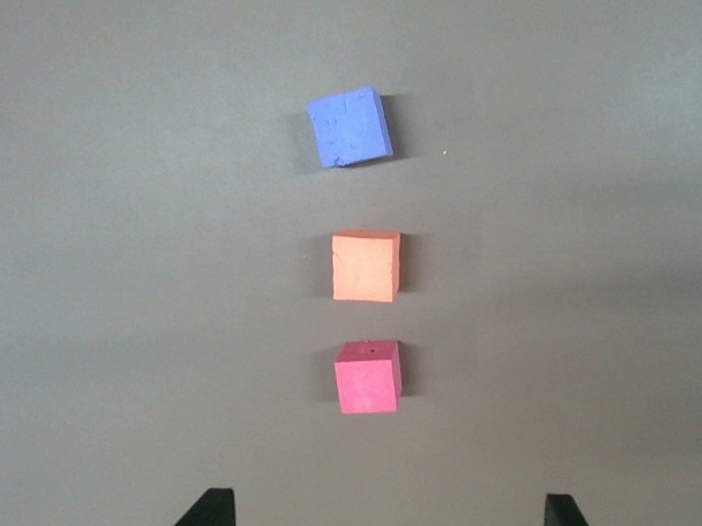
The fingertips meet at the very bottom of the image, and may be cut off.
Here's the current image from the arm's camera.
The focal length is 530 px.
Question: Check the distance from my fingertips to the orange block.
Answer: 36.5 cm.

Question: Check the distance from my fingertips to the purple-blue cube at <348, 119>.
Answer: 39.3 cm.

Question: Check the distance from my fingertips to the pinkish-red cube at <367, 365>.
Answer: 37.8 cm.

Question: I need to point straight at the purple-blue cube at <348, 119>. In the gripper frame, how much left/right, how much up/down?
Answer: 5.7 cm left / 21.8 cm up.

